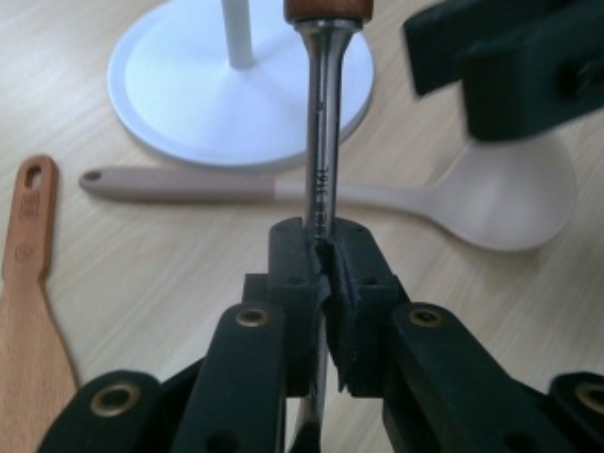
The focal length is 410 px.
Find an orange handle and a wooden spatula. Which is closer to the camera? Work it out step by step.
Orange handle: pixel (25, 263), depth ≈ 24.1 cm
Wooden spatula: pixel (12, 389), depth ≈ 20.8 cm
Depths: 20.8 < 24.1
Closer to the camera: wooden spatula
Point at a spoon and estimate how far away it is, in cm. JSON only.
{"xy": [501, 199], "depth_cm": 27.3}
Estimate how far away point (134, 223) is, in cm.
26.4
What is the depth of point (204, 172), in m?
0.264
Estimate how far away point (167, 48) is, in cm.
33.2
